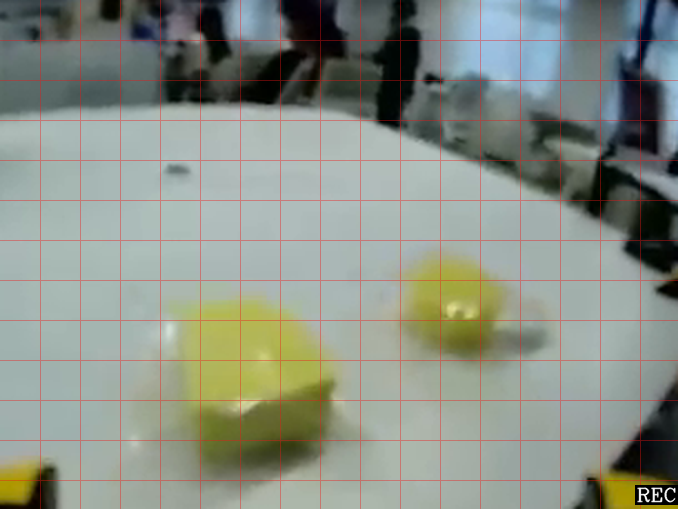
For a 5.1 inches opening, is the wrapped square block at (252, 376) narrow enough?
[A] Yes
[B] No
[A]
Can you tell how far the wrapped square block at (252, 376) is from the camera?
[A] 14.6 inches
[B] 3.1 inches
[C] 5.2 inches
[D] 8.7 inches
[D]
